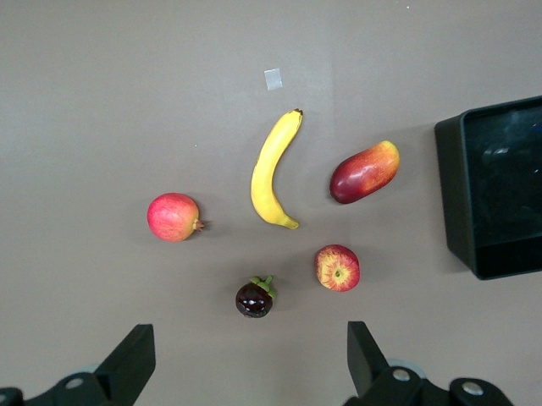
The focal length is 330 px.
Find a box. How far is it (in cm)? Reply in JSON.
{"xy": [488, 145], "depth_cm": 52.5}
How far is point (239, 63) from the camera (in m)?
0.514
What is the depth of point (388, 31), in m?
0.501
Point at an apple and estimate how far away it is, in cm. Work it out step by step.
Pixel: (337, 264)
Endpoints: (337, 244), (337, 291)
Size in pixels = 291 - 244 = 47 px
True size ~ 7.1 cm
Distance from the camera = focal length * true size / size in pixels = 330 * 7.1 / 47 = 49.9 cm
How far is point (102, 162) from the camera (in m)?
0.545
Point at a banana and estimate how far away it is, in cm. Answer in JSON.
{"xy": [266, 203], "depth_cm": 51.9}
